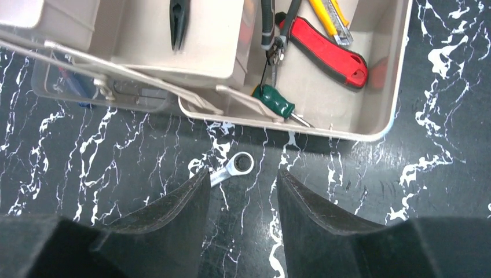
If the gripper moves 0.07 metres in the direction it points, is it still short of the silver wrench at [231, 168], or not? Yes or no?
Yes.
State the lateral offset of the silver wrench at [231, 168] with respect to the gripper tips.
0.016 metres left.
Is the gripper more to the left than the green-handled screwdriver at [277, 101] is? Yes or no?
Yes.
How much further along its pointing direction must the tool tip go to reach the level of the green-handled screwdriver at [277, 101]?
0.168 metres.
